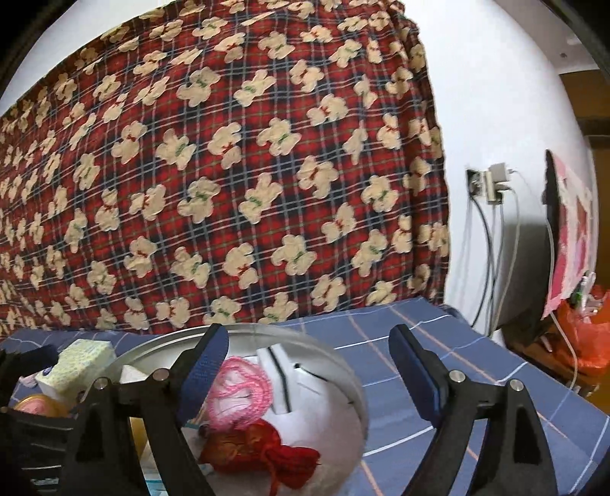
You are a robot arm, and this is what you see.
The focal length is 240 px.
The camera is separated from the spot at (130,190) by 30.8 cm.
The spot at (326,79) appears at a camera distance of 35.3 cm.
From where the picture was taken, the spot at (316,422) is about 19.0 cm away.
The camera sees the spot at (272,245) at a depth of 40.4 cm.
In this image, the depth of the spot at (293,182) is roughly 38.7 cm.
